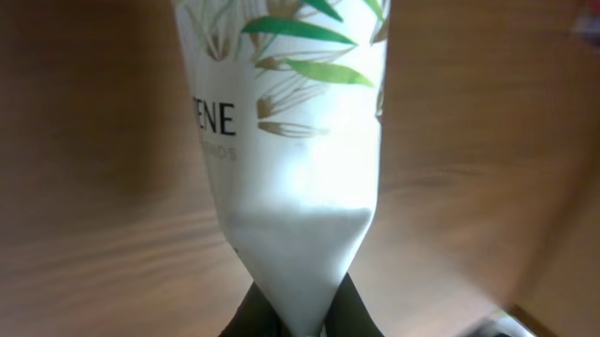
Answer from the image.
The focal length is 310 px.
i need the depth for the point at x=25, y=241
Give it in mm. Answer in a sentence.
The estimated depth of the point at x=25, y=241 from the camera is 142 mm.

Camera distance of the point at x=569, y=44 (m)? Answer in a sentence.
From the viewpoint of this photo, the point at x=569, y=44 is 0.275 m away.

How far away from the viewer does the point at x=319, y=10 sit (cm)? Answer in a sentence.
The point at x=319, y=10 is at a depth of 6.3 cm.

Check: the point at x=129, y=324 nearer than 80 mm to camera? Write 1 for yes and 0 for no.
0

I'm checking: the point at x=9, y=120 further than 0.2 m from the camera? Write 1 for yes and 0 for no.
0

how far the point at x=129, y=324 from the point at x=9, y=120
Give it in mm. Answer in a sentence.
The point at x=9, y=120 lies at a distance from the point at x=129, y=324 of about 136 mm.

